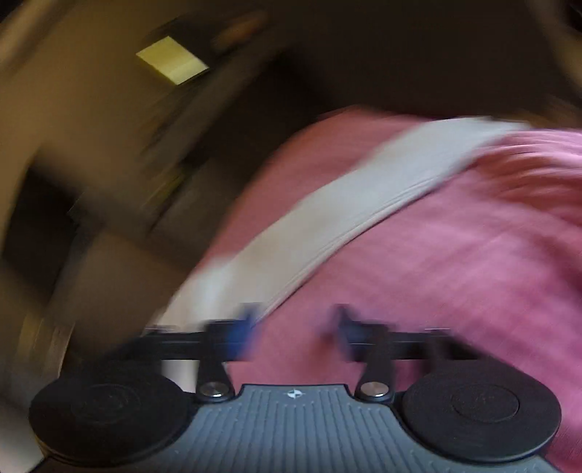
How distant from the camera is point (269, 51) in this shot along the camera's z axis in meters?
0.996

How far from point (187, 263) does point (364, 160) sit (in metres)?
1.360

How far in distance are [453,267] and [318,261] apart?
10.6 cm

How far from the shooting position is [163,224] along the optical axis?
3.724 ft

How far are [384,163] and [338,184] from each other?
4.9cm

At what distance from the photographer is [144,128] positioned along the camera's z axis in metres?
1.189

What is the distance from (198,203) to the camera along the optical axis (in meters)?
1.162

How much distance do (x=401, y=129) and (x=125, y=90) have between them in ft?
5.045

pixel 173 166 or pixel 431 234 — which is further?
pixel 173 166

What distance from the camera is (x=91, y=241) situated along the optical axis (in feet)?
4.543

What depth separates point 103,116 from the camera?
1.099m

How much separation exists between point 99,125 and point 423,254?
65.91 inches

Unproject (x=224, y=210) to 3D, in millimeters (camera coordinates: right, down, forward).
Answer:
(-339, -172, 1217)

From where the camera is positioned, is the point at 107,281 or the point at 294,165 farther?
the point at 107,281

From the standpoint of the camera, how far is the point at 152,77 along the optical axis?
1.115 metres

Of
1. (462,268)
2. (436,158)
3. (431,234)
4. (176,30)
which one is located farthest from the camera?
(176,30)

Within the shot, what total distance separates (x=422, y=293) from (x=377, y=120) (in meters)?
0.233

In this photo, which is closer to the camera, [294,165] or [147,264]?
[294,165]

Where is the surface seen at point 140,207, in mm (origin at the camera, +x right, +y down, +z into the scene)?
(-922, -233, 1395)

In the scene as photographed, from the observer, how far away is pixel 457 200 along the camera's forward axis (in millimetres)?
172

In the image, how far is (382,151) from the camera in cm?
24.5

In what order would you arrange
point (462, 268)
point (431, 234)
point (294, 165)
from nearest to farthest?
point (462, 268) → point (431, 234) → point (294, 165)

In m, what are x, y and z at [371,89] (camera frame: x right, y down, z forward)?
(0.319, -0.680, 0.999)
